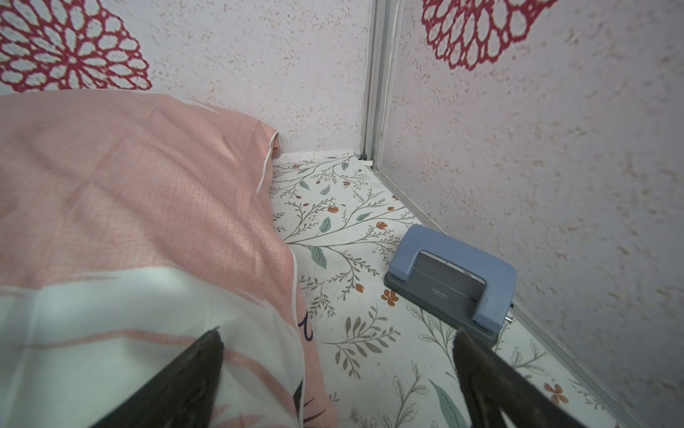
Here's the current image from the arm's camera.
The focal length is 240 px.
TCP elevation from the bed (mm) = 109
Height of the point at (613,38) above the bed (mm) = 202
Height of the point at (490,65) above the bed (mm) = 173
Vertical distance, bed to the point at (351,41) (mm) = 181
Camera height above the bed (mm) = 206
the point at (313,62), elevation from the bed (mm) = 150
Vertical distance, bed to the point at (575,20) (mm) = 213
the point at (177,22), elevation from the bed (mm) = 200
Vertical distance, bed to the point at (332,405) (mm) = 0
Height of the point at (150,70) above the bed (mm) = 145
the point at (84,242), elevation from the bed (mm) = 126
